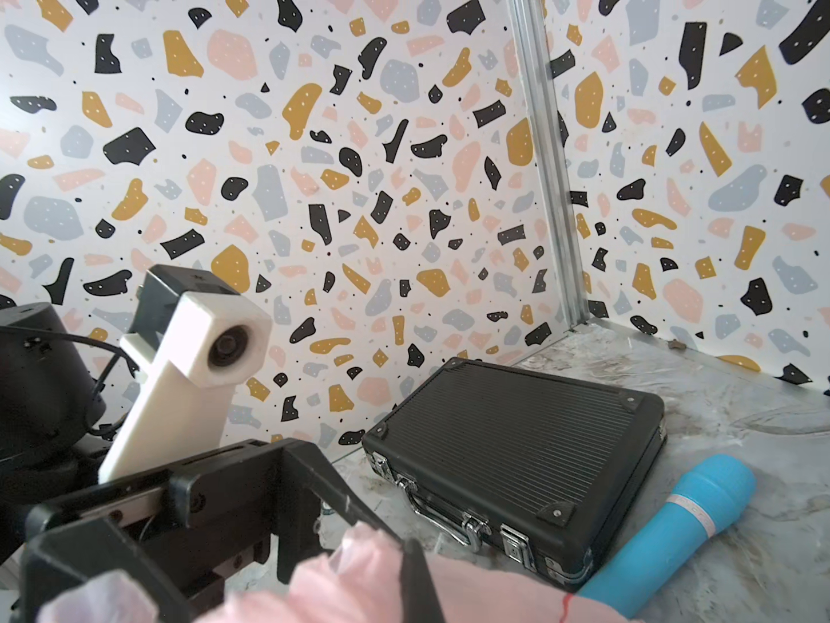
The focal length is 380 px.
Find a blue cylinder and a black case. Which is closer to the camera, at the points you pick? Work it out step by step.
Blue cylinder: at (707, 502), depth ≈ 31.2 cm
Black case: at (516, 454), depth ≈ 39.5 cm
Comparison: 31.2 < 39.5
Closer: blue cylinder
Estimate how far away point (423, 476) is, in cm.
42.3
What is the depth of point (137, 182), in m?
0.513
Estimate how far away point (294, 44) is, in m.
0.522
